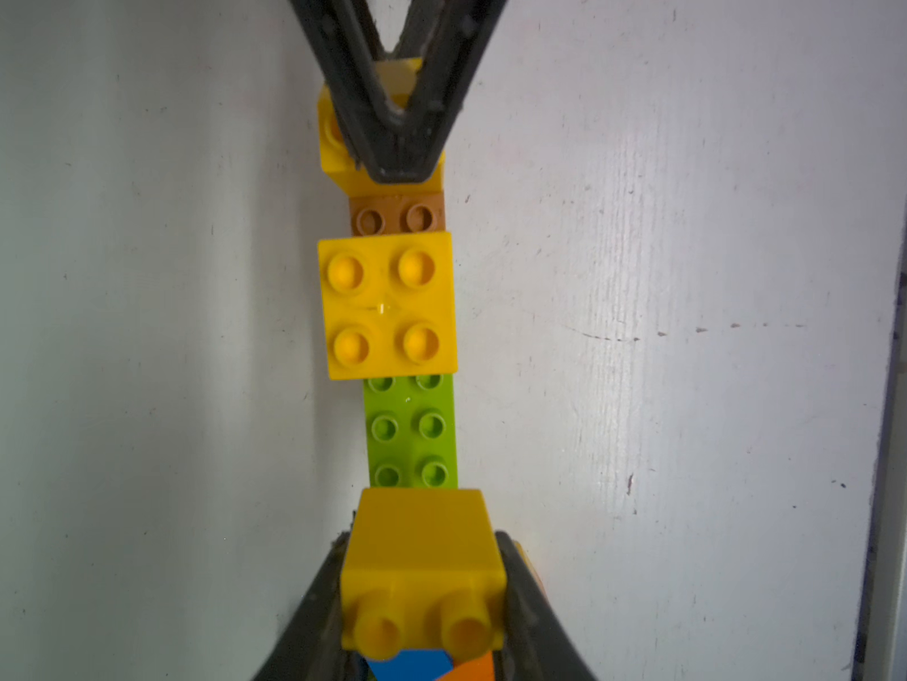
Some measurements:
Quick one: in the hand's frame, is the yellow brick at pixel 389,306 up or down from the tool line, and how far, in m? 0.050 up
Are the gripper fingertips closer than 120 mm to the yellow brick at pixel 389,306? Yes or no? Yes.
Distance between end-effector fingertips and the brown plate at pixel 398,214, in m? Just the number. 0.084
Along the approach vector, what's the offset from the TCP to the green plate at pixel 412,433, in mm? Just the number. 27
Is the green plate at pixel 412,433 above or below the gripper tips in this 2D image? Above.
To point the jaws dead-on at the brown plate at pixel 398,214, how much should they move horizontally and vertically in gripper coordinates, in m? 0.008 left, 0.068 up
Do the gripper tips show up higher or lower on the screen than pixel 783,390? Lower.
